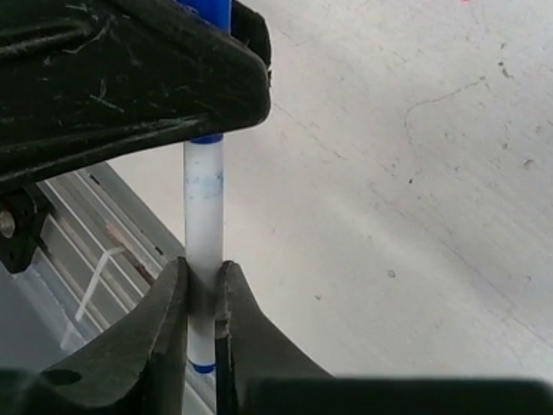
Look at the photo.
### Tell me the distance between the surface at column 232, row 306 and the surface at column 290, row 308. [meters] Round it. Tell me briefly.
Roughly 0.16m in a straight line.

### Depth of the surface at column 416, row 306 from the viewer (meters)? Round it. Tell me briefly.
The camera is 0.23m from the surface at column 416, row 306.

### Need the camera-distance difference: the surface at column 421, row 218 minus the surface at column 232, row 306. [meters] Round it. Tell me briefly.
Just about 0.11m.

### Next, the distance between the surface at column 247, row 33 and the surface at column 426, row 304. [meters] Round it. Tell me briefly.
It comes to 0.15m.

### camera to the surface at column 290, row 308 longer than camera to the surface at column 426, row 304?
Yes.

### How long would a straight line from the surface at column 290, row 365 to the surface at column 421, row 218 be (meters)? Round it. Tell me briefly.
About 0.15m, straight-line.

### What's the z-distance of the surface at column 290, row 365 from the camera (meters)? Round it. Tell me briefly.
About 0.08m.

